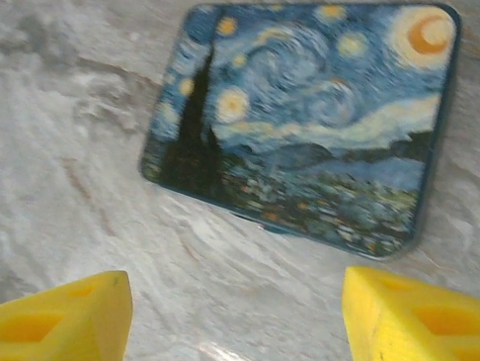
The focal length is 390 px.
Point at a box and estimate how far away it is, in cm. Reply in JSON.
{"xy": [310, 122], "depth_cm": 20.6}
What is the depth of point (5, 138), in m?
0.49
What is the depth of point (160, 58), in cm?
38.1
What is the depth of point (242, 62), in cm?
23.7
